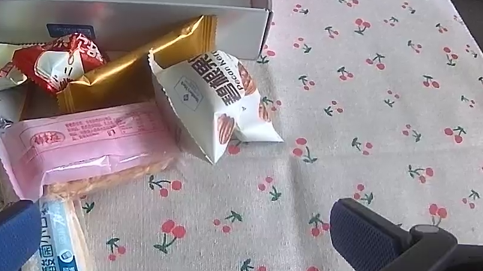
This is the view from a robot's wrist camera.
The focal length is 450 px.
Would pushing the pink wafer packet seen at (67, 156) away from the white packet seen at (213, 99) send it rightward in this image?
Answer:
no
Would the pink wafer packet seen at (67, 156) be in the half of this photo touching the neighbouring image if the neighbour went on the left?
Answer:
yes
